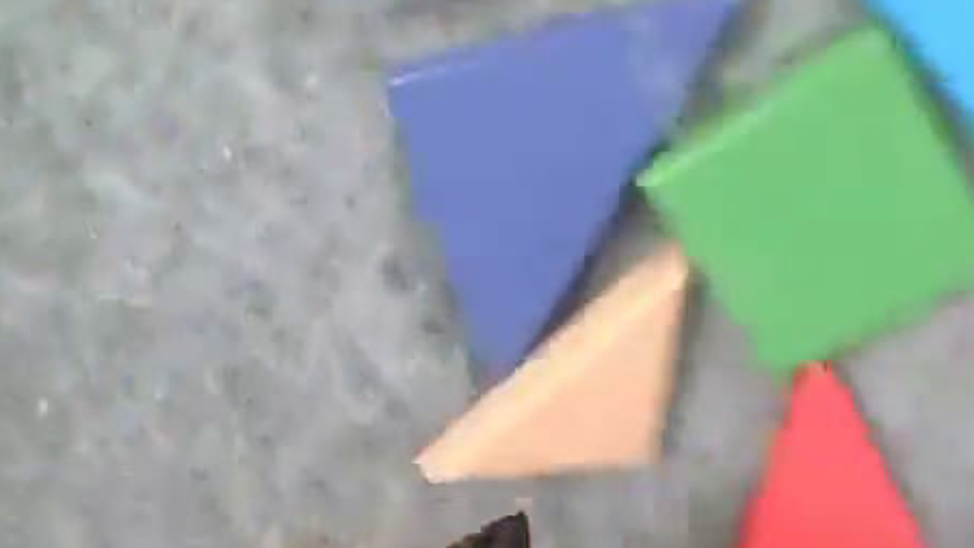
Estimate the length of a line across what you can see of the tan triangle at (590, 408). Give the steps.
Physical span ≈ 2.5 cm
Edges: (537, 347), (640, 464)
Span in pixels = √((640 − 537)² + (464 − 347)²) = 156 px
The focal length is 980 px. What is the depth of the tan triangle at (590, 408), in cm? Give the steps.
Distance = focal length × physical span ÷ span in pixels = 980 × 2.5 ÷ 156 = 15.7 cm
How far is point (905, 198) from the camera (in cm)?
13.1
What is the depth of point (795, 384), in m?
0.15
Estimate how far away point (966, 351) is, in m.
0.15
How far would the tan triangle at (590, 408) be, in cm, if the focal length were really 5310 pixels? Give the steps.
Distance = focal length × physical span ÷ span in pixels = 5310 × 2.5 ÷ 156 = 85.1 cm
